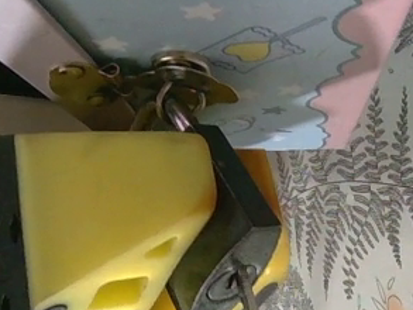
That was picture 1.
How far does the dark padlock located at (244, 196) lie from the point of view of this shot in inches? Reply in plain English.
It's 3.8 inches away.

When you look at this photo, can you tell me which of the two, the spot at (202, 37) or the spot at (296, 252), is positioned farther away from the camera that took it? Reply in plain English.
The spot at (296, 252) is further.

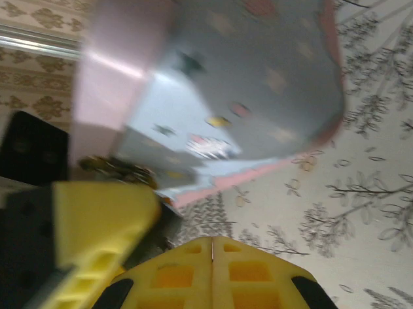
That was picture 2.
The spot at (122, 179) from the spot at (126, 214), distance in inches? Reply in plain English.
Somewhere around 0.9 inches.

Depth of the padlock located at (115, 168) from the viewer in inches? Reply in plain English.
The padlock located at (115, 168) sits about 4.5 inches away.

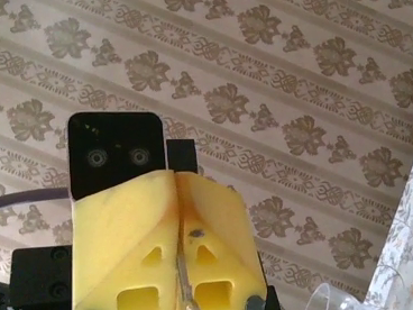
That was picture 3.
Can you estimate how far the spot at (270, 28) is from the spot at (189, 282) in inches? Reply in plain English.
Approximately 26.6 inches.

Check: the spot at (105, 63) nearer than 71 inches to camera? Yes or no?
Yes.

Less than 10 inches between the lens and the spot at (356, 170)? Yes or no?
No.

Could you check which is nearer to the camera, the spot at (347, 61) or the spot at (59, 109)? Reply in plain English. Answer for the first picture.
The spot at (347, 61), I think.

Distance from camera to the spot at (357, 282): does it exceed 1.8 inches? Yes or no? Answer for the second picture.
Yes.

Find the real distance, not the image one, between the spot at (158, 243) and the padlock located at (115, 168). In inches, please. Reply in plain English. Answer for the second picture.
Roughly 1.5 inches in a straight line.

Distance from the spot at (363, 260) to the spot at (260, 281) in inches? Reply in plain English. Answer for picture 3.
Around 24.3 inches, point to point.

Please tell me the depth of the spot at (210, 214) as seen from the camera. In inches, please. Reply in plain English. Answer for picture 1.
Roughly 3.9 inches.

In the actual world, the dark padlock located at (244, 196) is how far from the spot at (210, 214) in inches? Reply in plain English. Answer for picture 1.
Close to 0.3 inches.

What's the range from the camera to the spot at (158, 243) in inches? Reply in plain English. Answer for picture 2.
The spot at (158, 243) sits about 4.1 inches away.

